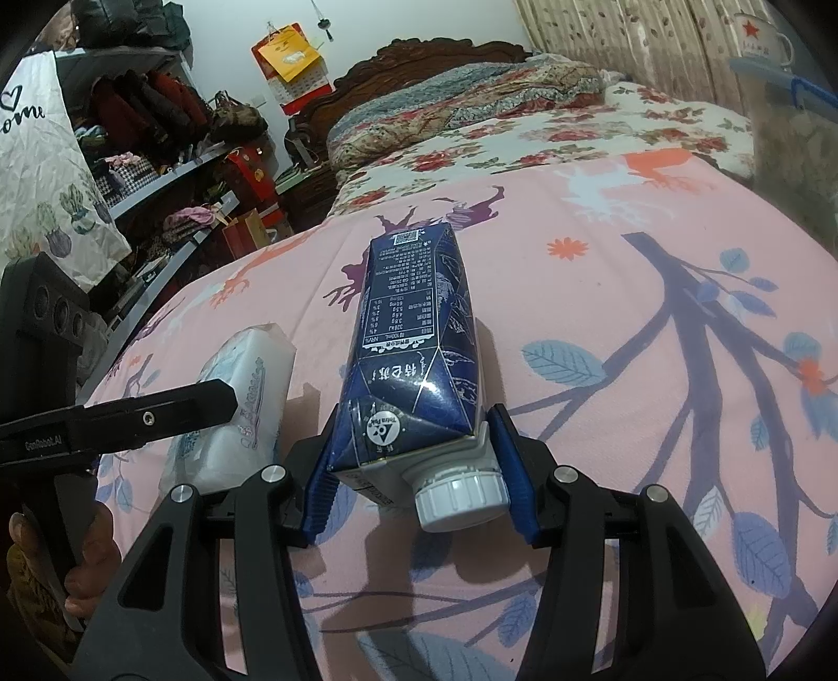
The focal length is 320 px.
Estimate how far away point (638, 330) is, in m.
0.146
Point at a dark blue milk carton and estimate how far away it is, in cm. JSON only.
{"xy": [411, 429], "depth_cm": 8.3}
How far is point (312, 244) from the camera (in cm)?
42.2
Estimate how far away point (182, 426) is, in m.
0.101
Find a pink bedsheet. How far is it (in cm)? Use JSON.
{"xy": [647, 268], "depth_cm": 17.6}
